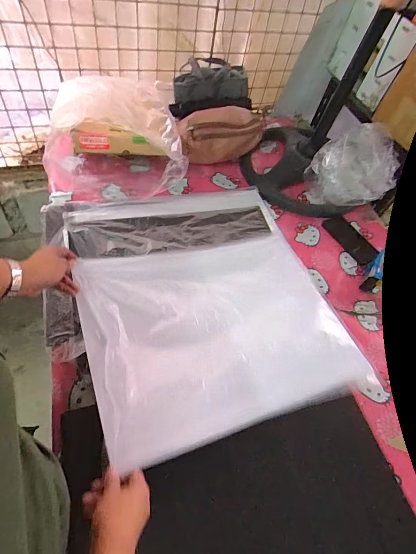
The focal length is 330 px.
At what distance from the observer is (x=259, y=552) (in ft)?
1.624

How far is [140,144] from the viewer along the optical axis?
848 millimetres

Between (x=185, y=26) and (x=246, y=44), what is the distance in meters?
0.199

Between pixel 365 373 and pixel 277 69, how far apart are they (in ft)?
3.152

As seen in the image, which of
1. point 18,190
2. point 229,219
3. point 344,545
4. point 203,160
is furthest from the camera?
point 18,190

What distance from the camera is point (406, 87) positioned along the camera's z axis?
83.5cm

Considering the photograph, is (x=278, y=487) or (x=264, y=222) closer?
(x=278, y=487)

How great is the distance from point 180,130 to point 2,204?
68.7cm

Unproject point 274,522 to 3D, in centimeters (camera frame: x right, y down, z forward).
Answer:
(10.4, 38.7, 51.4)

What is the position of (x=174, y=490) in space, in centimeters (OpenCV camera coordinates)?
(-5.5, 34.4, 52.5)

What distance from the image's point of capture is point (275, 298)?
70.1 cm

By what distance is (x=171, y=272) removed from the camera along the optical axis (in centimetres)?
69.6

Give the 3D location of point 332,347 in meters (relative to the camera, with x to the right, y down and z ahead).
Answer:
(0.246, 0.138, 0.644)

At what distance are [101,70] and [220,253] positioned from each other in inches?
25.17

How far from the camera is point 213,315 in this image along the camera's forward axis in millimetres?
659

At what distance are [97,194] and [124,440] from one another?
1.993ft

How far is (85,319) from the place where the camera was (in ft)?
1.921

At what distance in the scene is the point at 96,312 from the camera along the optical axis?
596 mm

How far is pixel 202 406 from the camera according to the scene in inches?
21.07

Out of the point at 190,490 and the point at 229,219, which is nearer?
the point at 190,490

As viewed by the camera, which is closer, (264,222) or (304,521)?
(304,521)

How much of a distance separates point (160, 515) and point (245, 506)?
135 millimetres

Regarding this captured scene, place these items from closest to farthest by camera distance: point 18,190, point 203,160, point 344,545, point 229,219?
point 344,545, point 229,219, point 203,160, point 18,190
